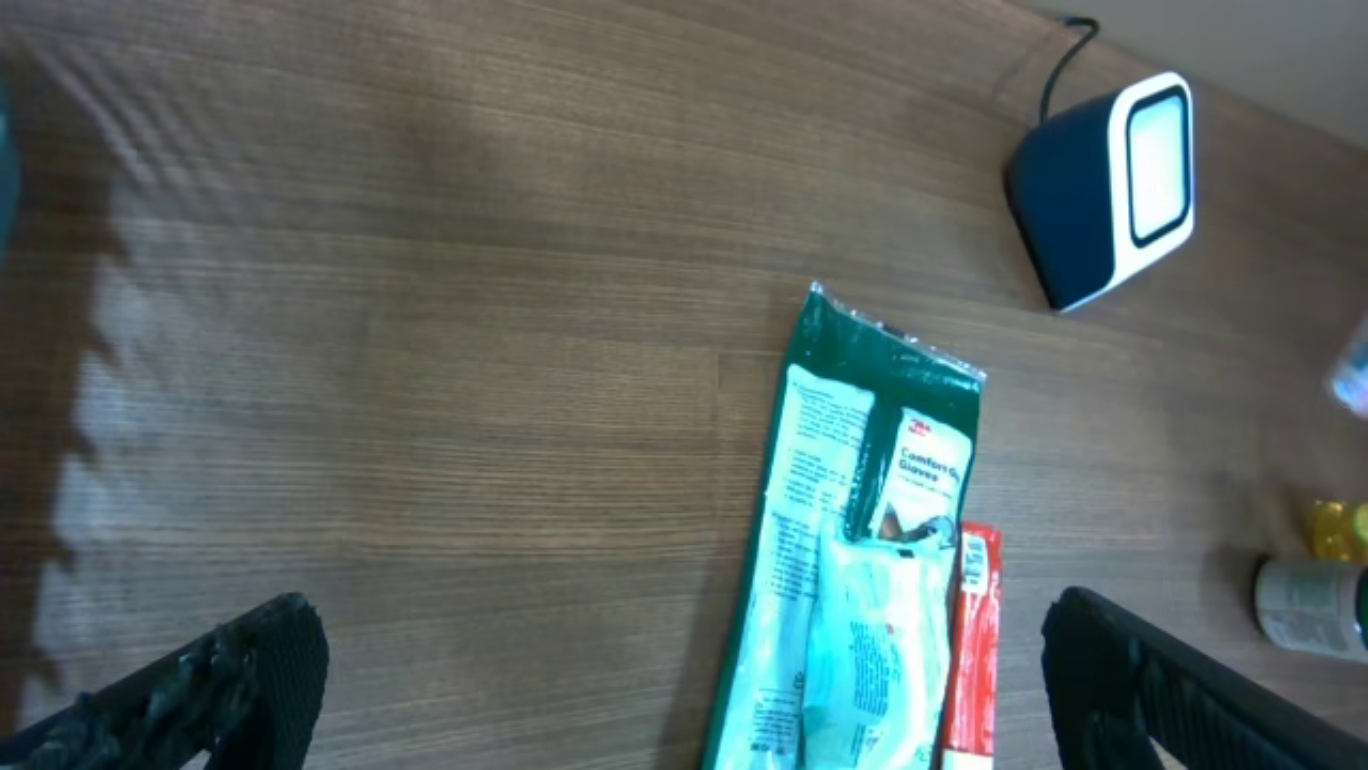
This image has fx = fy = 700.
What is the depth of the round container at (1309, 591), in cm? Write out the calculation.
True size ≈ 6.2 cm
Opposite edges: (1311, 561), (1311, 651)
Size in pixels = 651 - 561 = 90 px
Distance from the camera = focal length * true size / size in pixels = 700 * 6.2 / 90 = 48.2 cm
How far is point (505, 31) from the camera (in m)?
0.331
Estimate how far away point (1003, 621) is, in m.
0.404
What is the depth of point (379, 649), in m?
0.272
